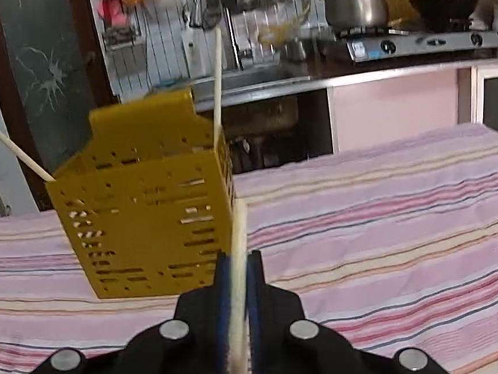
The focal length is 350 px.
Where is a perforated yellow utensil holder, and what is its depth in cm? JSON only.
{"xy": [144, 199], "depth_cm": 27.2}
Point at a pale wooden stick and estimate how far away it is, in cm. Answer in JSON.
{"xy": [45, 176], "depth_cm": 26.8}
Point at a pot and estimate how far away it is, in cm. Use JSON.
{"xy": [351, 6], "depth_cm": 111.1}
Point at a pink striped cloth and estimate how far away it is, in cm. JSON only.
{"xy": [456, 244], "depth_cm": 27.6}
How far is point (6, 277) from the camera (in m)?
0.356
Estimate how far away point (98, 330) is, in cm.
27.2
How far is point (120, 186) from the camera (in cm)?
26.7
